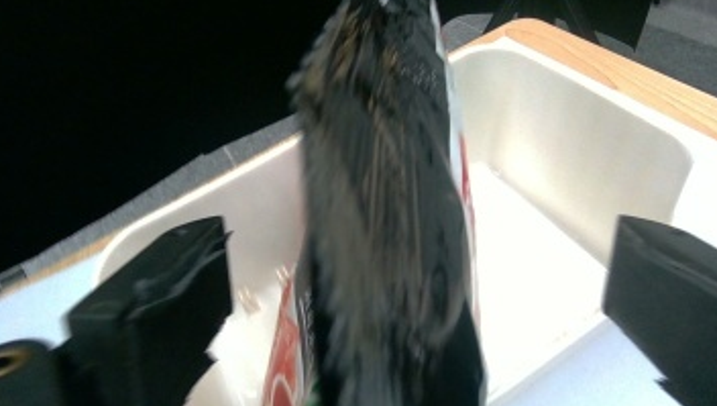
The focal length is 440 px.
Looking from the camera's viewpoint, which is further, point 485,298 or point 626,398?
point 485,298

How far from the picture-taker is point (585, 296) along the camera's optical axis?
0.756ft

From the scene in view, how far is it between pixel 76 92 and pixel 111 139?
14.2cm

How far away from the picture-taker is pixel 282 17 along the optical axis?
3.698ft

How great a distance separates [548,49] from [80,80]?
3.291 feet

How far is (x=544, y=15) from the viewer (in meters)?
1.259

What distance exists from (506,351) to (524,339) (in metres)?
0.012

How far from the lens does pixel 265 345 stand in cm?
25.6

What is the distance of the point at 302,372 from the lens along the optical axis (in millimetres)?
147

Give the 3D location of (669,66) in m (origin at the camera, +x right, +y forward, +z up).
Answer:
(0.923, 1.269, 0.406)

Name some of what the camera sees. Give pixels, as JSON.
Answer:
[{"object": "bag", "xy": [388, 221]}]

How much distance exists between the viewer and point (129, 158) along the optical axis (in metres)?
1.188

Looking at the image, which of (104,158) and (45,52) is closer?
(45,52)

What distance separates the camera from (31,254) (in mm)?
1234

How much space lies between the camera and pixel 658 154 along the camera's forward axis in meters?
0.181

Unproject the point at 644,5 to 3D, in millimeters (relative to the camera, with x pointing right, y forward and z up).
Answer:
(669, 1004, 463)

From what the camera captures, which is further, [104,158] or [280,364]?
[104,158]

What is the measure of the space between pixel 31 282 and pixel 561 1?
1327 millimetres
